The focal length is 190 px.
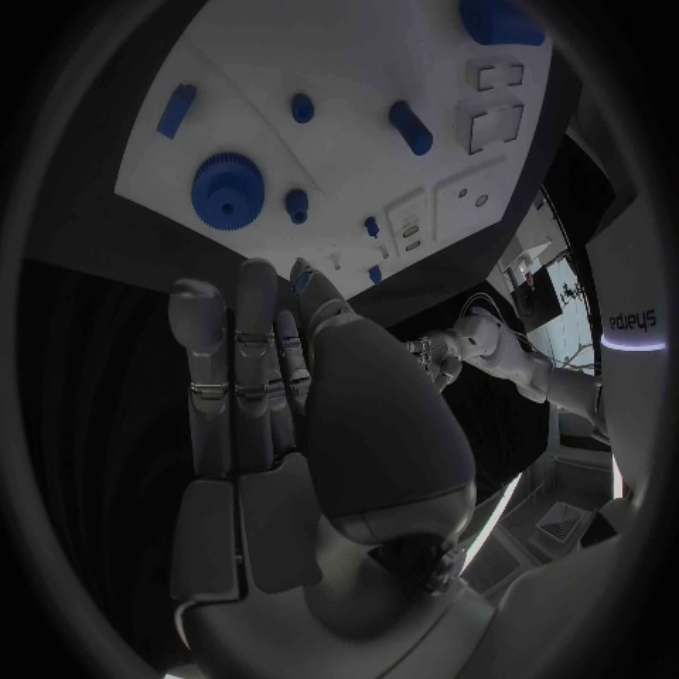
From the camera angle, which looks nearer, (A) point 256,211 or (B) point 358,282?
(A) point 256,211

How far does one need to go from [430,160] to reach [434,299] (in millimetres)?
504

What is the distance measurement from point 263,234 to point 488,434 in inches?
53.32

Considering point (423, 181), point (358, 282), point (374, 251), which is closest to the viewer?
point (423, 181)

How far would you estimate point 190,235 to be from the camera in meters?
0.15

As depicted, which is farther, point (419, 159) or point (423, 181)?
point (423, 181)

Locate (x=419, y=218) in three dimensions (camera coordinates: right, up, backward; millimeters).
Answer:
(113, 128, -218)

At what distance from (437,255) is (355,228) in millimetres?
215

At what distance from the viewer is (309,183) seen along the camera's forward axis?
151mm

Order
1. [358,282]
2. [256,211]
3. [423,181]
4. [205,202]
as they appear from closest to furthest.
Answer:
1. [205,202]
2. [256,211]
3. [423,181]
4. [358,282]

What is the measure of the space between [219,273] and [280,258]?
0.271 feet

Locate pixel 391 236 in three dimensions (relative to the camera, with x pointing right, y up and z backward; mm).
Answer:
(82, 118, -252)

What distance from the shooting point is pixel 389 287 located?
416mm

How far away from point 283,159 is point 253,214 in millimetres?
47

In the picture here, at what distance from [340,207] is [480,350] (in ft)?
1.24

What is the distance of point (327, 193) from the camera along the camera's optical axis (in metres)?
0.16

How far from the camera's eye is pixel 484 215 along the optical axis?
234 millimetres

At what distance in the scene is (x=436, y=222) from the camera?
0.756 feet

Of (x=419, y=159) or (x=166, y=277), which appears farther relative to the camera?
(x=166, y=277)

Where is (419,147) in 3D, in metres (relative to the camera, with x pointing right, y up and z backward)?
(0.054, 0.098, -0.091)

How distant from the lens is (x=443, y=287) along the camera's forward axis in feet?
1.70

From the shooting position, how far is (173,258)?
162 mm

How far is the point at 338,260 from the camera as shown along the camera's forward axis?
27.1cm
